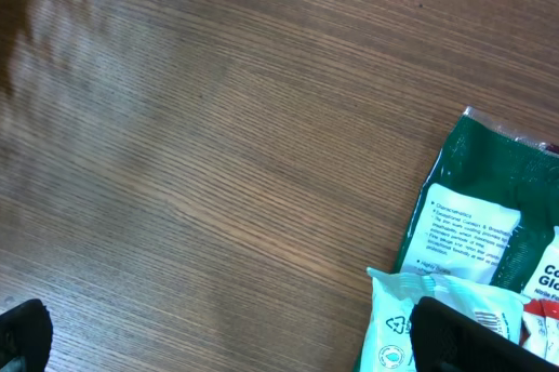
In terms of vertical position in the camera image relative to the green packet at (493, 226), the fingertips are further down.
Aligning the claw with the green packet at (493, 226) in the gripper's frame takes 15.0 centimeters to the right and 3.1 centimeters down.
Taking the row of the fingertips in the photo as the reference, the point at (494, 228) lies above it.
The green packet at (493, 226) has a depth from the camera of 19.9 centimeters.
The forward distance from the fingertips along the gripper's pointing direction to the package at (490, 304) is 7.0 centimeters.
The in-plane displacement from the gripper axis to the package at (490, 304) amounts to 13.7 centimeters to the right and 6.1 centimeters down.
